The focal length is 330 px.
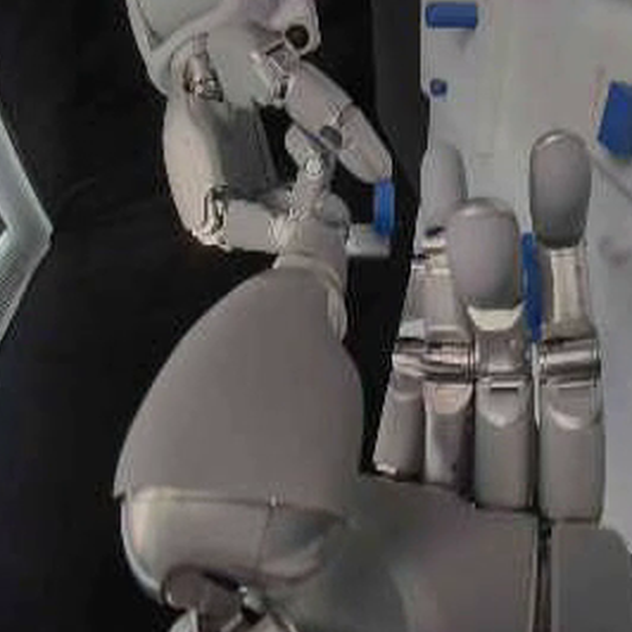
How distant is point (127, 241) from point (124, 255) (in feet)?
0.272

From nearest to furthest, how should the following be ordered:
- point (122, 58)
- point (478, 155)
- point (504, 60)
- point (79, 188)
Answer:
point (504, 60), point (478, 155), point (122, 58), point (79, 188)

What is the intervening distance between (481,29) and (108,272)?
4.675 ft

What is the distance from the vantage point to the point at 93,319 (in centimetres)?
106.5

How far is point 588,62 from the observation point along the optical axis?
0.093 m

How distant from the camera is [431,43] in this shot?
0.253 meters

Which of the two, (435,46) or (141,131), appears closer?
(435,46)

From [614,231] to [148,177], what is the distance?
64.31 inches

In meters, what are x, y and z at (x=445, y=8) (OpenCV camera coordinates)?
(0.080, -0.162, 0.161)

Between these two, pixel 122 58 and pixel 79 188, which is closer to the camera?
pixel 122 58

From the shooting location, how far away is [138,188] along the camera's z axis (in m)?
1.396

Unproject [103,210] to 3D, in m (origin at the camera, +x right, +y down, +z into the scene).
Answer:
(-1.104, -0.409, 1.450)

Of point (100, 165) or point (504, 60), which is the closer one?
point (504, 60)

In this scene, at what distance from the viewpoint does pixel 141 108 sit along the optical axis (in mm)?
1132

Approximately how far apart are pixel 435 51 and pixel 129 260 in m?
1.299

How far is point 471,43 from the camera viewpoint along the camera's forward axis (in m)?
0.184

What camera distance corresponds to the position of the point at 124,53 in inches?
37.90

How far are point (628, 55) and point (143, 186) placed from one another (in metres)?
1.676

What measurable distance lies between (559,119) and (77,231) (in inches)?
77.44

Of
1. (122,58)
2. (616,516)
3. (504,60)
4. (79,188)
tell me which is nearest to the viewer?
(616,516)

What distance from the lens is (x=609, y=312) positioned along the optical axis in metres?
0.115

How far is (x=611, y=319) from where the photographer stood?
114mm

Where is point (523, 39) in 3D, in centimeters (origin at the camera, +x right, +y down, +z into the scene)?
(11.9, -13.2, 13.6)
